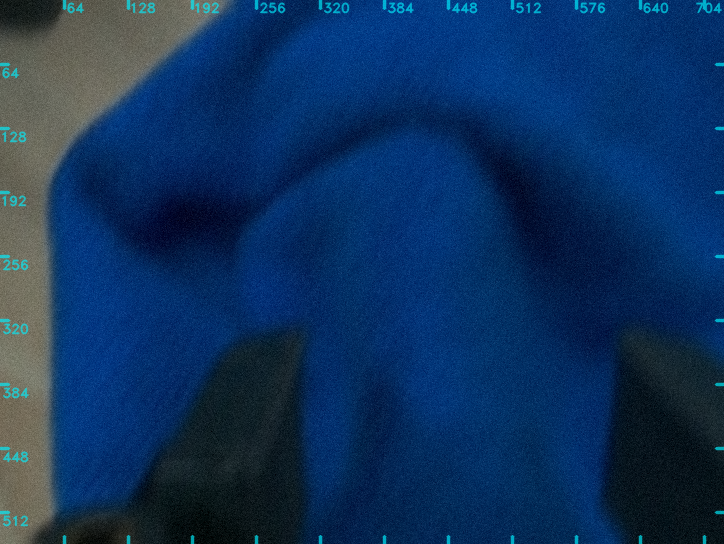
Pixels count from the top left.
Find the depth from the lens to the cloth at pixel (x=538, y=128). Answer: 0.14 m
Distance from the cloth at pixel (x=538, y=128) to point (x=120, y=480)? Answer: 0.09 m
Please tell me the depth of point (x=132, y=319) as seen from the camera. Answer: 0.14 m
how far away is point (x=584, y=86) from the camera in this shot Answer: 0.16 m
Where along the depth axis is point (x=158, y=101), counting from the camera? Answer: 0.16 m
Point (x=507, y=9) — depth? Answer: 0.16 m
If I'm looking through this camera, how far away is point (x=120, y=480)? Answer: 0.11 m
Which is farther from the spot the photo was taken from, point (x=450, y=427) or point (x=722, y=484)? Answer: point (x=450, y=427)
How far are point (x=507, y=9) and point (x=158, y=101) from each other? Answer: 0.07 m
